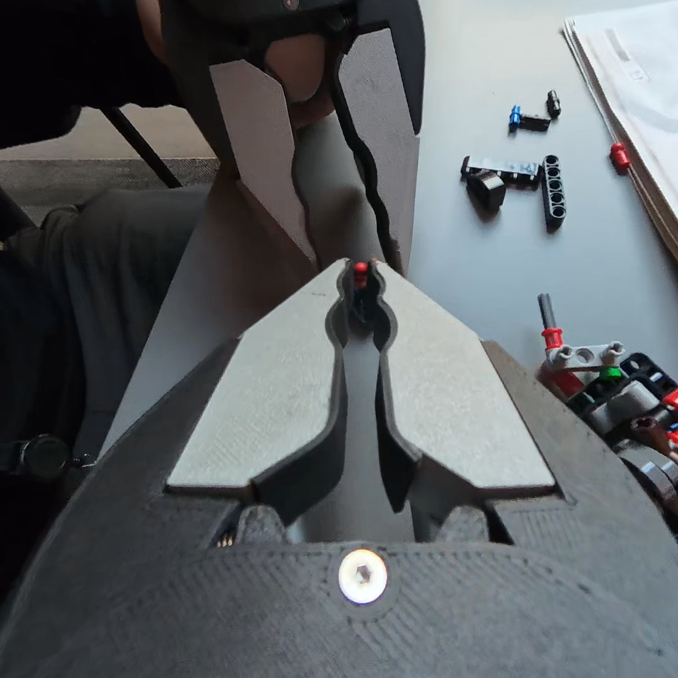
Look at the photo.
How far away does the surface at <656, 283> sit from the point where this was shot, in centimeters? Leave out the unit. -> 16.1
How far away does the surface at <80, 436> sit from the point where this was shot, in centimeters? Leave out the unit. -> 32.3
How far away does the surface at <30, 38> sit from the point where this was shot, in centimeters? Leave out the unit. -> 25.6
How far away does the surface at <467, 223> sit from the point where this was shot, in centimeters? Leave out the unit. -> 19.1
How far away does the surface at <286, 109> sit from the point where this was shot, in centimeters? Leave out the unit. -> 14.7
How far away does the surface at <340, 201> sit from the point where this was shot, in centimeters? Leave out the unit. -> 21.3
